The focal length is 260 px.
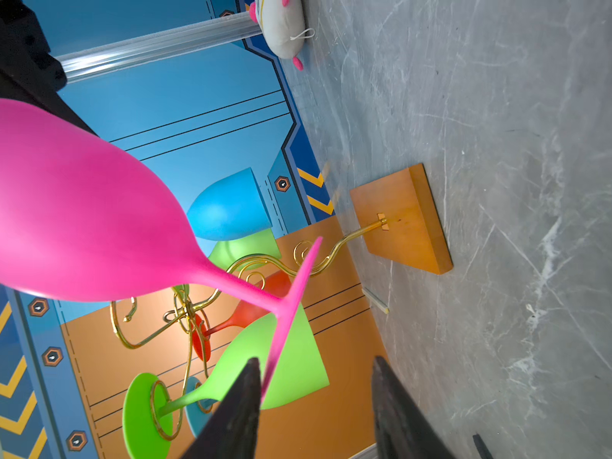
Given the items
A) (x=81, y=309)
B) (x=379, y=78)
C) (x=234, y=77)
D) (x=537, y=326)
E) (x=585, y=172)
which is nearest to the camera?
(x=585, y=172)

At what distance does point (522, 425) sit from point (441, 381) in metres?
0.161

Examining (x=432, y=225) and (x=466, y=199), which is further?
(x=432, y=225)

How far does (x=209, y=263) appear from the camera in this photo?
0.138m

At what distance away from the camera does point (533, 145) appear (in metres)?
0.165

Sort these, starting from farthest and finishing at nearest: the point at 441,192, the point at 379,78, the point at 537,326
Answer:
the point at 379,78, the point at 441,192, the point at 537,326

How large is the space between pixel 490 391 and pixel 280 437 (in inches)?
23.49

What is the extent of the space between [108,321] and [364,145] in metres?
0.743

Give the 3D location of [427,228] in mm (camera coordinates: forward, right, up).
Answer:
(282, 136, 1)

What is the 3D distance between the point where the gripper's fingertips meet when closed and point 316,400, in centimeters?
73.5

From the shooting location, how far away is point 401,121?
294 mm

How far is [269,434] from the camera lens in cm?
69.9

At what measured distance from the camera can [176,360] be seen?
0.693 meters

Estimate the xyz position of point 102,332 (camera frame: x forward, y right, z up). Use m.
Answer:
(0.682, -0.514, -0.244)

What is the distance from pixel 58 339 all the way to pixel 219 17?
0.903 m

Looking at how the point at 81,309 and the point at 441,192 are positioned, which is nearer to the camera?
the point at 441,192

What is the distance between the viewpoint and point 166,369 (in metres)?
0.688

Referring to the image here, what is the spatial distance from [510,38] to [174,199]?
0.226 m

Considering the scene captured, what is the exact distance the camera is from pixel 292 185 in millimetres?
765

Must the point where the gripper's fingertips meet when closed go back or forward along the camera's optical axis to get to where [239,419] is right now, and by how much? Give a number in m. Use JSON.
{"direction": "back", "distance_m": 0.025}

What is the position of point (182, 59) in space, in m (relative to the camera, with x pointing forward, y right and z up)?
(0.768, -0.363, 0.471)

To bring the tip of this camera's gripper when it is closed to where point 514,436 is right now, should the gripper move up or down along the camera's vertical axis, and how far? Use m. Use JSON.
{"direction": "down", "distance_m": 0.173}

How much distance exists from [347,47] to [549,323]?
0.372 m

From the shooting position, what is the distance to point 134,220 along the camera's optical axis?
0.404ft

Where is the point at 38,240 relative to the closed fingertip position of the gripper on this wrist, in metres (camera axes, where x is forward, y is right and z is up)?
(0.014, -0.112, 0.045)

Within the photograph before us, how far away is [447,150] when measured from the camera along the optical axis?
24.0 cm

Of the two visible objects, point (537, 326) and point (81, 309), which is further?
point (81, 309)
